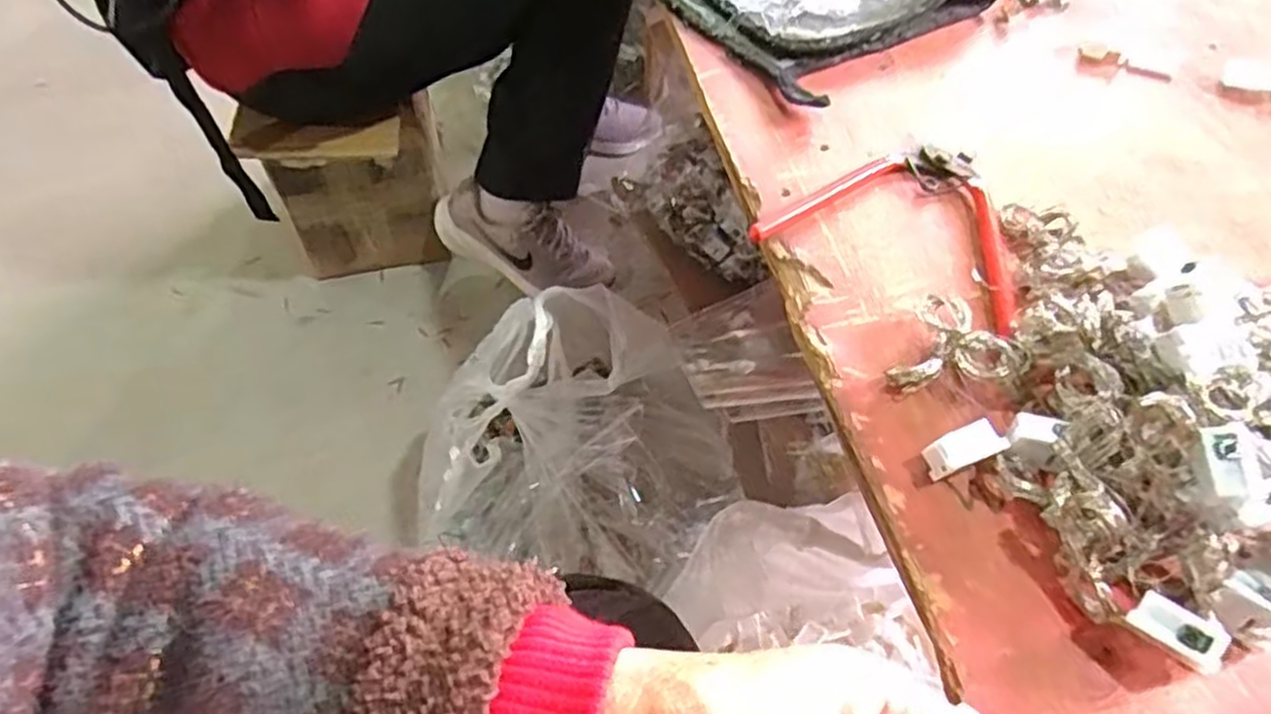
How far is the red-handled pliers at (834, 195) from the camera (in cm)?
38.7
